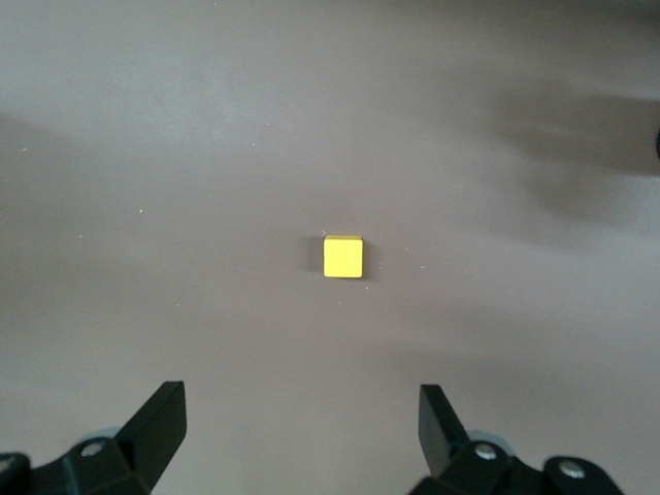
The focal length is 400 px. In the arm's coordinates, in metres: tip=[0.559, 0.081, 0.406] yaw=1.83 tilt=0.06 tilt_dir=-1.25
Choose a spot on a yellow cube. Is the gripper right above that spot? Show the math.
Yellow cube: at (342, 250)
Spot straight below the gripper: (339, 261)
Gap right in the image ≈ 0.005 m
Gap up in the image ≈ 0.015 m
Image right, in the arm's axes = (cos(yaw), sin(yaw)) = (cos(1.83), sin(1.83)) = (-0.256, 0.967)
Image up, in the arm's axes = (-sin(yaw), cos(yaw)) = (-0.967, -0.256)
Move = gap right × image right + gap up × image up = 0.005 × (-0.256, 0.967) + 0.015 × (-0.967, -0.256) = (-0.016, 0.001) m
Goal = tip + move = (0.559, 0.081) + (-0.016, 0.001) = (0.543, 0.082) m
Length of the move = √((-0.016)² + 0.001²) = 0.016 m
Lined up (within 0.02 m)? 0.016 < 0.02, so yes
